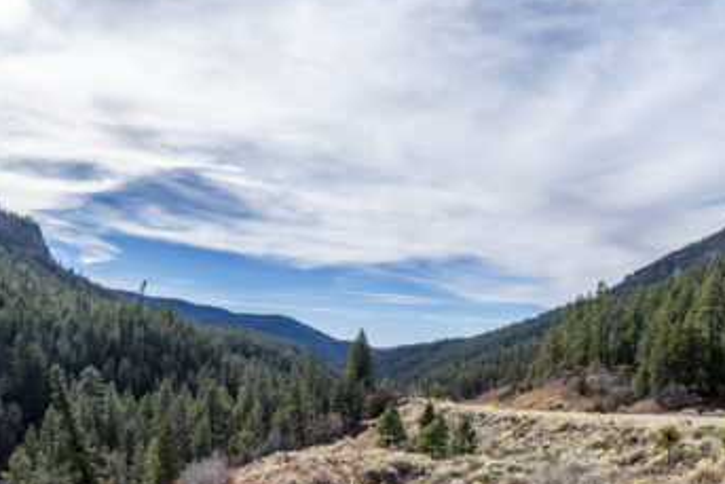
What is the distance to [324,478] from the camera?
30629 millimetres

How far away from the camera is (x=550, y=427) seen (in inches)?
1491

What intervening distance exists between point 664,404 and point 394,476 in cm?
3191

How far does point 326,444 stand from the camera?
2139 inches

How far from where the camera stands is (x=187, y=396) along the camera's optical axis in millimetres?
76045

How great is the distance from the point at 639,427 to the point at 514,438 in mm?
8677

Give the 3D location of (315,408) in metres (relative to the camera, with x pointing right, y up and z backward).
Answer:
(-5.10, -20.10, -65.86)

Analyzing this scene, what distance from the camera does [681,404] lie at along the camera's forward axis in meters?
48.7

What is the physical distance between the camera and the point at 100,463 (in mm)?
49337

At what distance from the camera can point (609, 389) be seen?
2284 inches

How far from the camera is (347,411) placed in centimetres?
6238

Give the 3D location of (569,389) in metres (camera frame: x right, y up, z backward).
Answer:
(23.83, -17.39, -63.08)

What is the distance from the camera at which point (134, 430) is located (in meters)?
63.6

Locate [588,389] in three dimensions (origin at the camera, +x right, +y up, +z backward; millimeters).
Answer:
(24870, -16630, -60222)

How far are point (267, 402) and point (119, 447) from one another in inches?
802

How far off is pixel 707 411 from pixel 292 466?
34.5 meters
